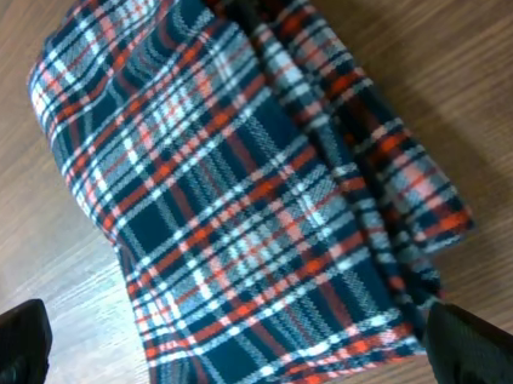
### What horizontal-and-vertical displacement aligns the gripper with the plaid cloth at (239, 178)? Reply in plain English.
Adjust 4 mm left and 0 mm up.

### The plaid cloth is how far from the camera? Reply in plain English.
The plaid cloth sits about 169 mm away.

